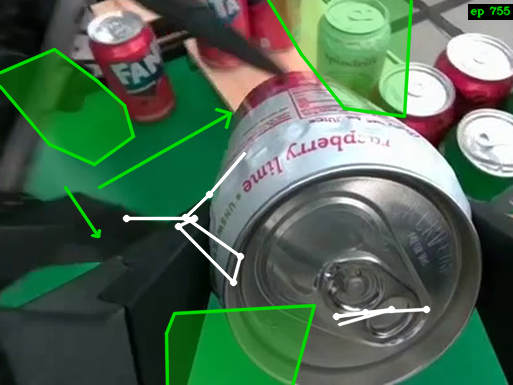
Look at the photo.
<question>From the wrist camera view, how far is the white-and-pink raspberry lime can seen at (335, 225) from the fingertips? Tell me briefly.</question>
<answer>Estimated at 0.027 m.</answer>
